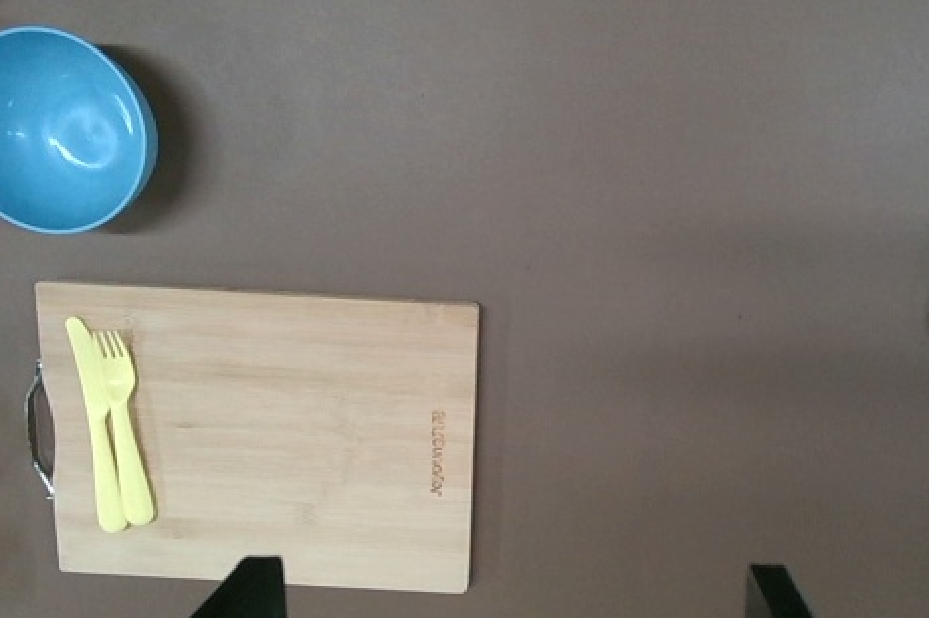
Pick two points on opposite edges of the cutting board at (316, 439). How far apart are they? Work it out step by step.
Physical span ≈ 32.4 cm
Opposite edges: (53, 425), (471, 448)
Span in pixels = sqrt((471 - 53)^2 + (448 - 425)^2) = 419 px
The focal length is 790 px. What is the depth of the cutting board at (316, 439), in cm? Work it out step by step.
Distance from the camera = focal length * physical span / span in pixels = 790 * 32.4 / 419 = 61.1 cm
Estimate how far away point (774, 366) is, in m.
0.61
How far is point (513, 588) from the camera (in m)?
0.65
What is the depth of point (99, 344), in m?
0.59
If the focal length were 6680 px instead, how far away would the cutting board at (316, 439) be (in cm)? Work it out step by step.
Distance from the camera = focal length * physical span / span in pixels = 6680 * 32.4 / 419 = 516.5 cm
